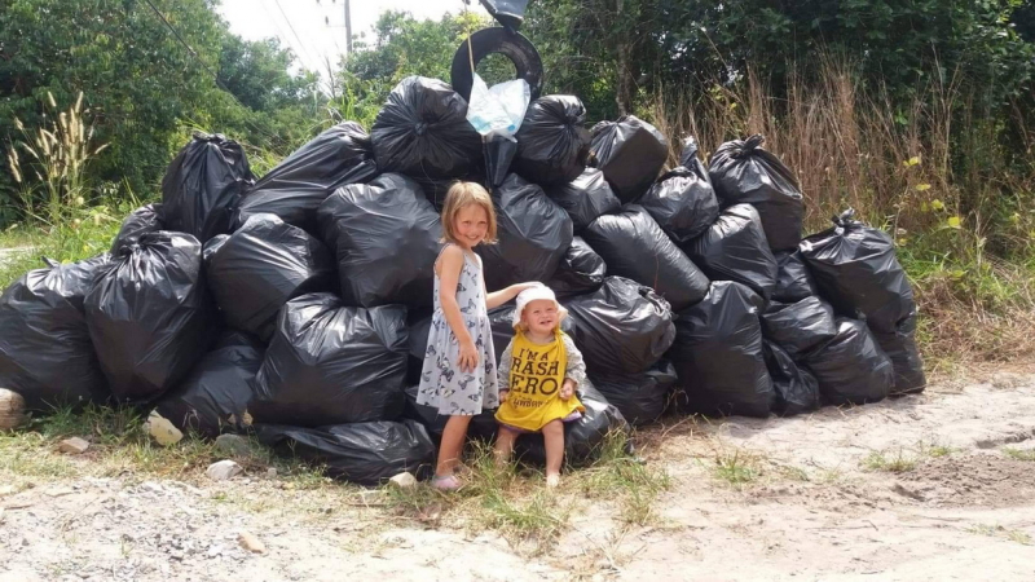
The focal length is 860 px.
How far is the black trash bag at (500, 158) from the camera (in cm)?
361.9
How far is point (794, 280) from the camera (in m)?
4.160
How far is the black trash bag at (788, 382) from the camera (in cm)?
400.4
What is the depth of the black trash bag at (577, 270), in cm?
366.2
